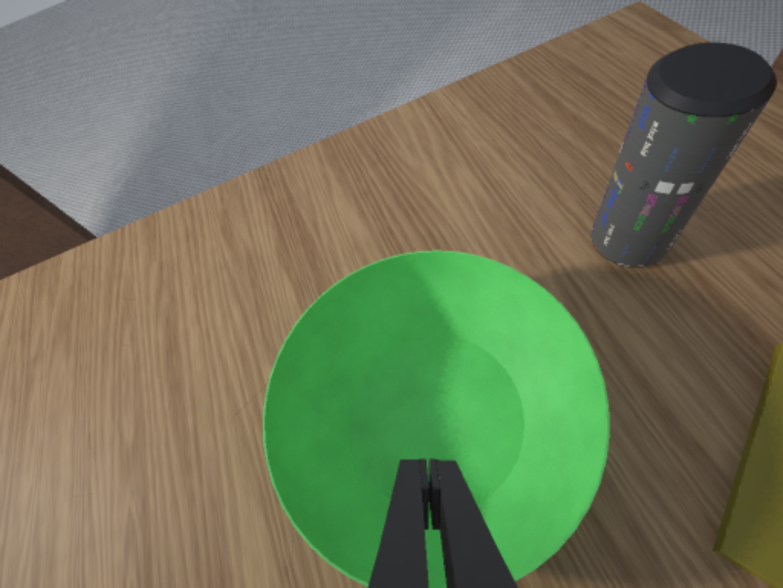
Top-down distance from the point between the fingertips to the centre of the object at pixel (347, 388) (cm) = 5.0
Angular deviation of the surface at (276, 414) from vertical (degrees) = 11
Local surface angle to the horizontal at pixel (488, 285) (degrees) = 66
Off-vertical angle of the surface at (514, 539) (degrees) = 34
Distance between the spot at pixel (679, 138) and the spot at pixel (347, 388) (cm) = 23.8
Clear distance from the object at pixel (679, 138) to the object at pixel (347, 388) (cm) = 7.8
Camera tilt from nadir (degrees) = 32
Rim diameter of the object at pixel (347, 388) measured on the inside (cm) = 18.1
